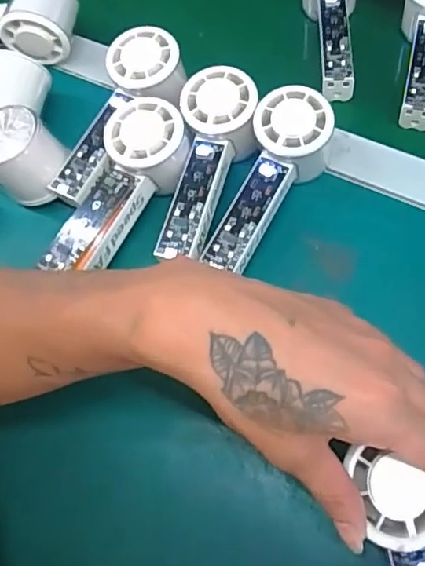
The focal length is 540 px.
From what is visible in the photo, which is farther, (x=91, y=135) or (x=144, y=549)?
(x=91, y=135)

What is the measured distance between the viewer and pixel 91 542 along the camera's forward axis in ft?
1.181

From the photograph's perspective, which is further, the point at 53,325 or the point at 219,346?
the point at 53,325

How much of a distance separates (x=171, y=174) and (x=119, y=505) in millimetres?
219

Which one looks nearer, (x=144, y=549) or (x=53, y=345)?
(x=53, y=345)

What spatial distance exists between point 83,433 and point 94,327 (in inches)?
5.77

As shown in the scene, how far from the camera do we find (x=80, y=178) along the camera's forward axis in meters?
0.416

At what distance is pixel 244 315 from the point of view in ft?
0.791

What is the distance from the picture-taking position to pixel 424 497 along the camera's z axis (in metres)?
0.277

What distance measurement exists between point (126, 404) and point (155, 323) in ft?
0.500

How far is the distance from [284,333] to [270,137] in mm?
181

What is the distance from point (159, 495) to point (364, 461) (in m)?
0.135

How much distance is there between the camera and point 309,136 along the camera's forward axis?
0.363 metres

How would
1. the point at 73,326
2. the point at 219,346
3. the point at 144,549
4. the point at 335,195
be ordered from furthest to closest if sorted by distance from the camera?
1. the point at 335,195
2. the point at 144,549
3. the point at 73,326
4. the point at 219,346

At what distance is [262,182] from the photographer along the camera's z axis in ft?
1.240

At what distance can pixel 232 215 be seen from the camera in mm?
377

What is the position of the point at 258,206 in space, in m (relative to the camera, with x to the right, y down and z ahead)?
(0.033, -0.054, 0.375)

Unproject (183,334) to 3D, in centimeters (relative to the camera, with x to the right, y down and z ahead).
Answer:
(-1.1, 2.0, 23.6)

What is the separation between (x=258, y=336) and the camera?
0.237 meters

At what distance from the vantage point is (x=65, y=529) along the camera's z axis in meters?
0.364

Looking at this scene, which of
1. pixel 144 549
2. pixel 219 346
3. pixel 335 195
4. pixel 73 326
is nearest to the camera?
pixel 219 346

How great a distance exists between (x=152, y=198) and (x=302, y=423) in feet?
0.782

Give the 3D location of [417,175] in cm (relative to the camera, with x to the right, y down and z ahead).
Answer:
(16.2, -8.4, 40.1)
